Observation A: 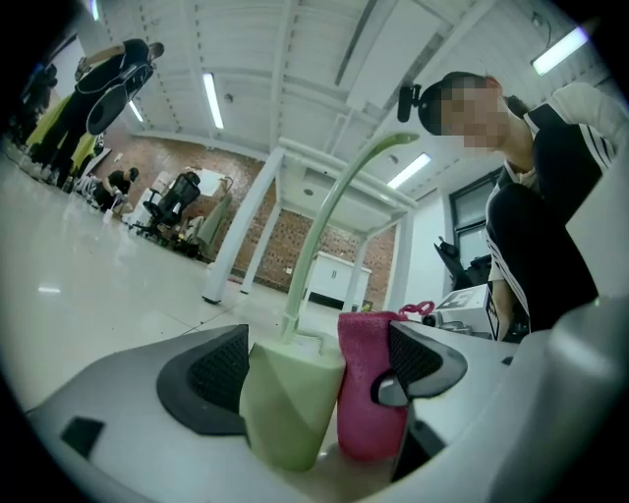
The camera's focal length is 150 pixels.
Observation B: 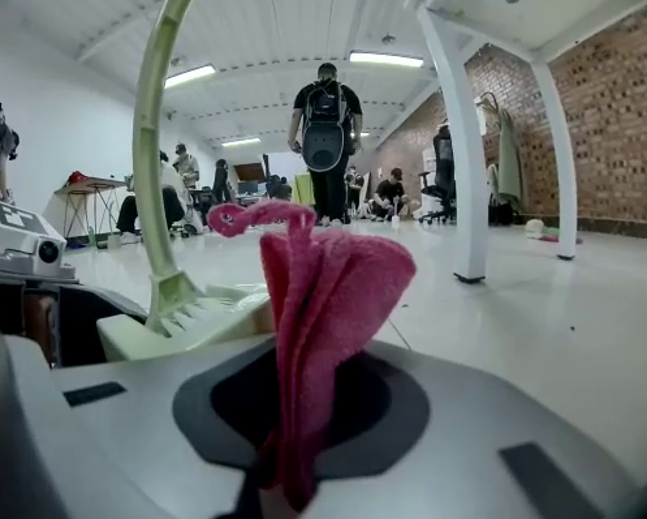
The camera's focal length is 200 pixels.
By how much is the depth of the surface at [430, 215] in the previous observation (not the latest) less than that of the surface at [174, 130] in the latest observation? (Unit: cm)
74
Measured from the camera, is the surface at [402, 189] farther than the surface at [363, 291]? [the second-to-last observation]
yes
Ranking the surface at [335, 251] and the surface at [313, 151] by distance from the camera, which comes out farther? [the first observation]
surface at [335, 251]
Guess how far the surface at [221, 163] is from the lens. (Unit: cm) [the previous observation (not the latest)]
260
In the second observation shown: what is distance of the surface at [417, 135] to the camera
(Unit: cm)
354
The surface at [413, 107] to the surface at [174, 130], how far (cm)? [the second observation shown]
564
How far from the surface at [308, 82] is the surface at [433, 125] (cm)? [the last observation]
261
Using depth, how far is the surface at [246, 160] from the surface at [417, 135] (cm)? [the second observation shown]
477
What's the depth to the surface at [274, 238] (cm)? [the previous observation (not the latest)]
262
